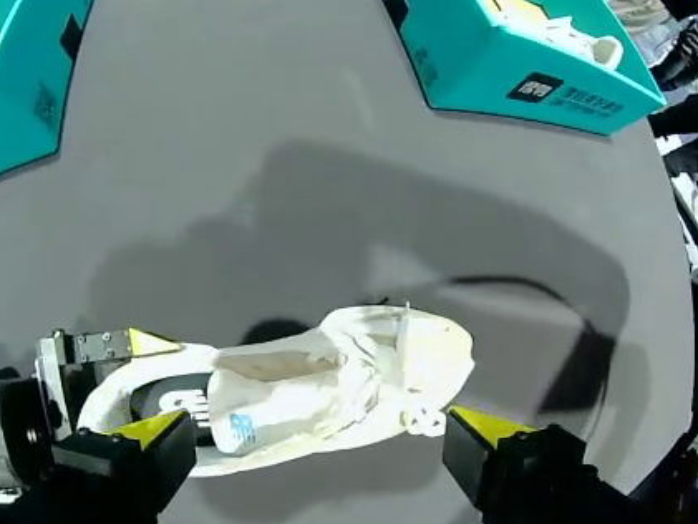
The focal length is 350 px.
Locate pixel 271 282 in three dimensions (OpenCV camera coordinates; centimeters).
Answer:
(-6.4, 1.7, 28.7)

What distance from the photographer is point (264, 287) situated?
11.20 inches

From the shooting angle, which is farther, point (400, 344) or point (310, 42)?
point (310, 42)

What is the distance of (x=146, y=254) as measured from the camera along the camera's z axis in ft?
0.869

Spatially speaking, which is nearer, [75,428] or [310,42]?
[75,428]

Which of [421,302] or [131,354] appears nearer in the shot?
[131,354]

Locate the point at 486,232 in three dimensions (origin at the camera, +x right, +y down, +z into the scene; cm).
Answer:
(14.2, -3.2, 34.5)

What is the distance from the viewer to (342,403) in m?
0.194

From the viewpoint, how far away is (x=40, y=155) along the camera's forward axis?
0.242 meters

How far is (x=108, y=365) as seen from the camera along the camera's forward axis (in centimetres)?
23.9

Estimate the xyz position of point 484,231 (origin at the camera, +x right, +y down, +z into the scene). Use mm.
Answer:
(140, -33, 345)

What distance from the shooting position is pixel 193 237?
0.909ft

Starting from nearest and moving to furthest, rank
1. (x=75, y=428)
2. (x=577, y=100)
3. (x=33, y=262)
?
(x=75, y=428) → (x=33, y=262) → (x=577, y=100)

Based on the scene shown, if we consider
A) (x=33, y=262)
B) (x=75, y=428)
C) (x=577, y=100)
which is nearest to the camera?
(x=75, y=428)

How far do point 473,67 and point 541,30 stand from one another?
0.083 metres

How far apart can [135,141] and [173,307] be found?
165mm

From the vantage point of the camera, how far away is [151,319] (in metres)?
0.257

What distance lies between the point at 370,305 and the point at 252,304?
0.318 feet

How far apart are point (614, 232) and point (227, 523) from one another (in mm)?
594

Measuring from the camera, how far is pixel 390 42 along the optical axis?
1.190 feet

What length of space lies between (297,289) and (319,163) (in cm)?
11.7

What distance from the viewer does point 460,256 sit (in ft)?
1.091

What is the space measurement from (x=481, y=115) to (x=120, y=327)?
437 mm
